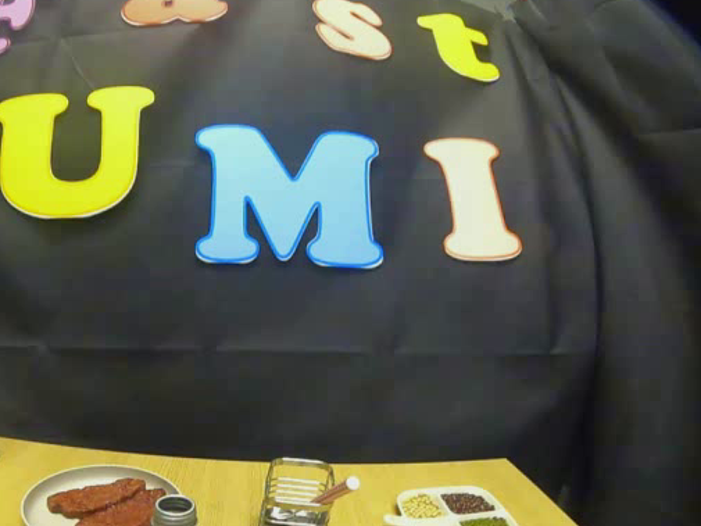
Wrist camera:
i need the depth for the spot at 45,512
a) 4.4 cm b) 8.7 cm c) 17.4 cm d) 34.7 cm
Answer: d
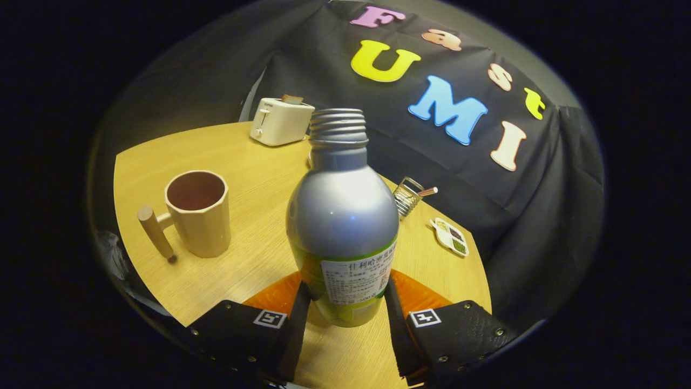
i need the depth for the spot at 380,203
a) 1.5 cm b) 4.6 cm c) 8.1 cm d) 2.6 cm
Answer: c
